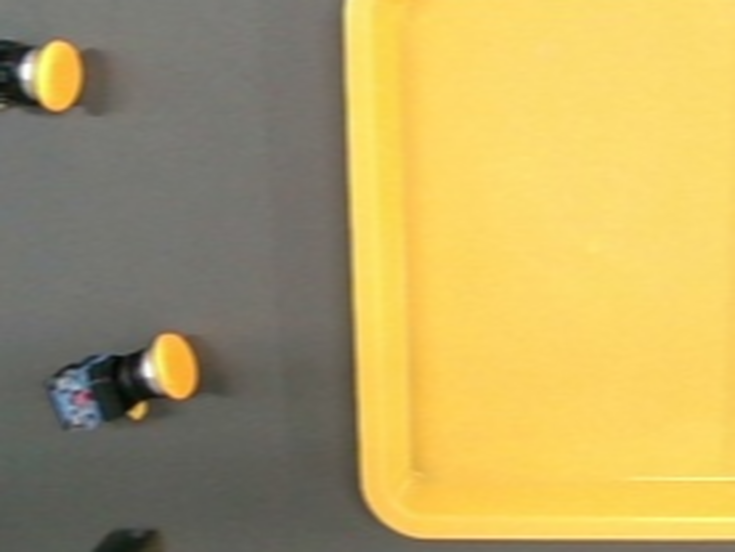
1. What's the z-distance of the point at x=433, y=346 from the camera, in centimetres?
60.5 centimeters
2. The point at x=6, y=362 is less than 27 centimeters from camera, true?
No
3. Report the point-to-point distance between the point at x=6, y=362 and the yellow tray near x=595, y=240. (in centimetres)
35.9 centimeters
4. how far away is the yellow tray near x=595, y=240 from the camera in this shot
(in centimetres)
57.4 centimeters
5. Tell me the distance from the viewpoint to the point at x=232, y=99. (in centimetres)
59.3 centimeters
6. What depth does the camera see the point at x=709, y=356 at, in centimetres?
57.9 centimeters
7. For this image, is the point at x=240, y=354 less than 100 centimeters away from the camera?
Yes
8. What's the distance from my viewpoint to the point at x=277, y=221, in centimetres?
60.5 centimeters
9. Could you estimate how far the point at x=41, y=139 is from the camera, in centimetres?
61.8 centimeters
